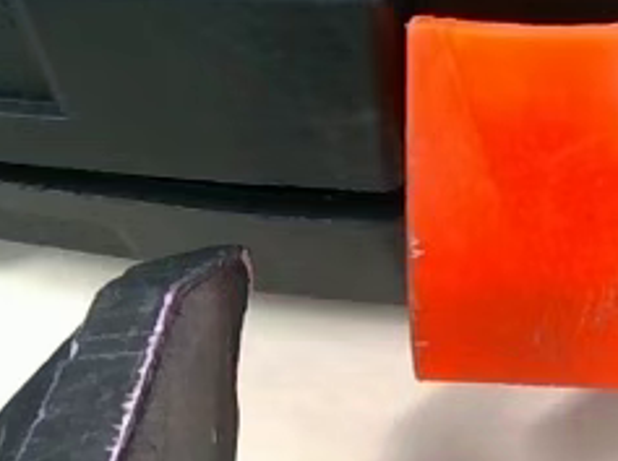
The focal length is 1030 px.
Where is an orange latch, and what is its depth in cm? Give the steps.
Pixel: (546, 194)
Edges: (551, 387), (560, 25)
Span in the image = √((560 − 551)² + (387 − 25)²) = 362 px
True span ≈ 3.5 cm
Depth = focal length × true span / span in the image = 1030 × 3.5 / 362 = 10.0 cm
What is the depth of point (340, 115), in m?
0.109
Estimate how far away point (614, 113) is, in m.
0.093
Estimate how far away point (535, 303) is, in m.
0.100
